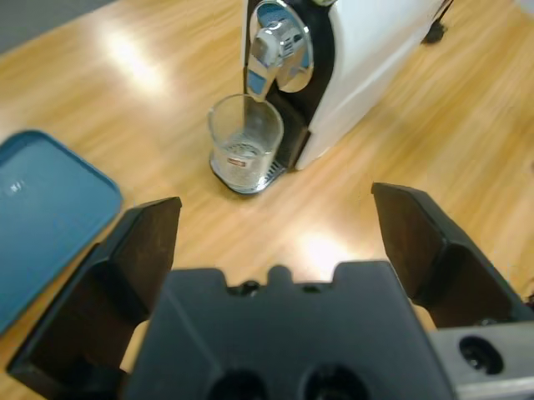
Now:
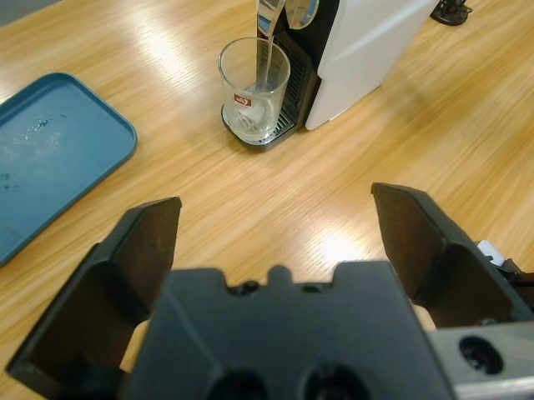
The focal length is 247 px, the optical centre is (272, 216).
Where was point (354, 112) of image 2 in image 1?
[341, 145]
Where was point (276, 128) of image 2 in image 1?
[268, 174]
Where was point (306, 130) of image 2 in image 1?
[296, 170]
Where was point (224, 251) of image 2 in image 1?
hidden
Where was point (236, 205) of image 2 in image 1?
[232, 257]
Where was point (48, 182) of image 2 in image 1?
[29, 254]
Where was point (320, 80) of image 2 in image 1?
[311, 133]
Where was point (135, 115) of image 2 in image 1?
[117, 169]
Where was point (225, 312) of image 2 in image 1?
on the gripper
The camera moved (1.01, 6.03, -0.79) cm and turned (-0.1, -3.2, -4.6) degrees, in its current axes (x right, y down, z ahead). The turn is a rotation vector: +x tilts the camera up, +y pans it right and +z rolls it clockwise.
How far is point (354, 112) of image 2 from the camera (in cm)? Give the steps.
Same point in image 1: (341, 145)
Lens distortion: small
Without the rotation = (341, 145) rotated by (0.1, 3.2, 4.6) degrees = (362, 150)
Disparity in y = 150 - 112 = 38 px
Pixels from centre = 150 - 216 = -66 px
Depth = (focal length × move down - pixels from centre × move ahead) / disparity = (247 × 6.03 - (-66) × (-0.79)) / 38 = (1489.41 - 52.14) / 38 = 1437.27 / 38 = 37.8 cm
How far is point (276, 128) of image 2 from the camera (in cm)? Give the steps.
Same point in image 1: (268, 174)
Lens distortion: small
Without the rotation = (268, 174) rotated by (0.1, 3.2, 4.6) degrees = (285, 174)
Disparity in y = 174 - 128 = 46 px
Pixels from centre = 174 - 216 = -42 px
Depth = (focal length × move down - pixels from centre × move ahead) / disparity = (247 × 6.03 - (-42) × (-0.79)) / 46 = (1489.41 - 33.18) / 46 = 1456.23 / 46 = 31.7 cm
